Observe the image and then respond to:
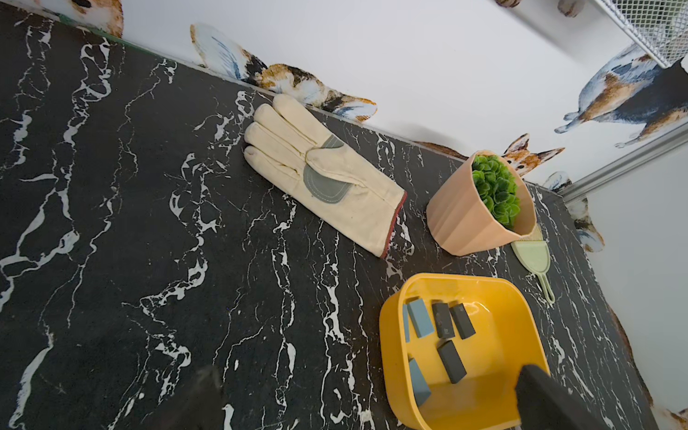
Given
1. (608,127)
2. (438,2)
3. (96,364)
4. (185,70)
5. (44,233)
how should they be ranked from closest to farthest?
(96,364)
(44,233)
(438,2)
(185,70)
(608,127)

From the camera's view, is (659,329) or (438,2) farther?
(659,329)

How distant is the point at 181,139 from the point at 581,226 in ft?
3.118

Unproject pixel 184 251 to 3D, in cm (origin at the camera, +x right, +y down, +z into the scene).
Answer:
(-16.0, 3.5, 33.5)

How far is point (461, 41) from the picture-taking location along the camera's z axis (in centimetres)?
44.2

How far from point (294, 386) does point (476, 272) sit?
13.60 inches

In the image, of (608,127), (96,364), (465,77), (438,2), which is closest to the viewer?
(96,364)

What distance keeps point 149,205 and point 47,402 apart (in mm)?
164

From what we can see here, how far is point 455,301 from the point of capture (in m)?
0.456

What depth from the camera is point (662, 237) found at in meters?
0.639

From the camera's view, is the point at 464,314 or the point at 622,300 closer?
the point at 464,314

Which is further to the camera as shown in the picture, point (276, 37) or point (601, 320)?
point (601, 320)

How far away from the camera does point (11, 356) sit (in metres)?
0.256

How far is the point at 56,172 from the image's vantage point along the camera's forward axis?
0.316m

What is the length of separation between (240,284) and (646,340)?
0.868 meters

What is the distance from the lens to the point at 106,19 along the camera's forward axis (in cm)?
40.8

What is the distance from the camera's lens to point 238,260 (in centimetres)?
35.4

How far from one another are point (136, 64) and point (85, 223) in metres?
0.200

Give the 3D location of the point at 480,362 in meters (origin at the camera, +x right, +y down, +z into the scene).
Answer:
(0.199, 0.200, 0.436)

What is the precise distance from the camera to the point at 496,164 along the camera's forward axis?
44.8cm

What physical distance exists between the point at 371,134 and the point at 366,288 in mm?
259

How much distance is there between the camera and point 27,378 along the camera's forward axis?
0.832ft

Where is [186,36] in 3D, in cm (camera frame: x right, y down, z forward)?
(-20.7, -22.3, 42.9)
